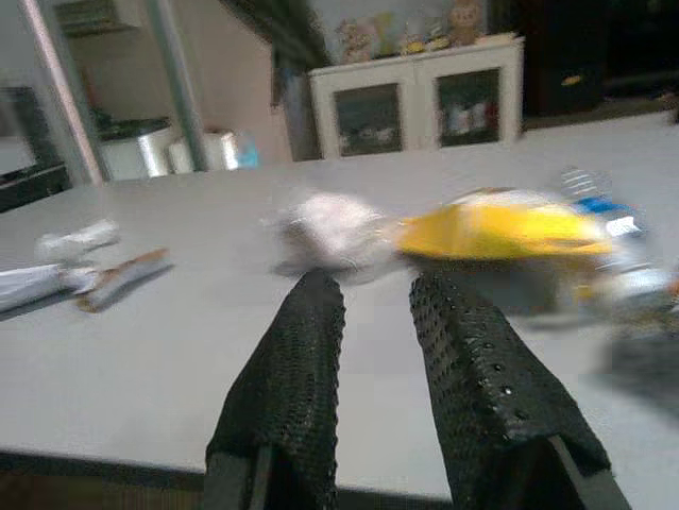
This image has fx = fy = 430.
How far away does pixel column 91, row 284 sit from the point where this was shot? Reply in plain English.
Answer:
Close to 376 millimeters.
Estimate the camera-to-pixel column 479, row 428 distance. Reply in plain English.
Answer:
Maybe 60 millimeters.
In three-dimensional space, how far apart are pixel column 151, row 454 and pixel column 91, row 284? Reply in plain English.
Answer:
Approximately 217 millimeters.
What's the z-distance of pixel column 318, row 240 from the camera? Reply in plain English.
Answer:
Looks like 334 millimeters.
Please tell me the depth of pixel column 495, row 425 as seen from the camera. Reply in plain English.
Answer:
Around 59 millimeters.
